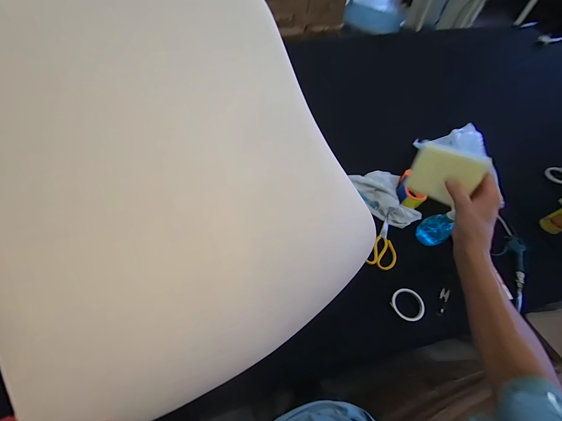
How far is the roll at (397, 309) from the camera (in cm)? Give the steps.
Endpoints: (389, 304), (425, 304)
True size ≈ 10.6 cm
Apparent size = 425 − 389 = 36 px
Focal length ≈ 250 px
Depth = focal length × true size / apparent size = 250 × 10.6 / 36 = 73.6 cm
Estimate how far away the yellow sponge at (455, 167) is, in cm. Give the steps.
Endpoints: (414, 158), (477, 186)
True size ≈ 13.4 cm
Apparent size = √((477 − 414)² + (186 − 158)²) = 69 px
Depth = focal length × true size / apparent size = 250 × 13.4 / 69 = 48.6 cm
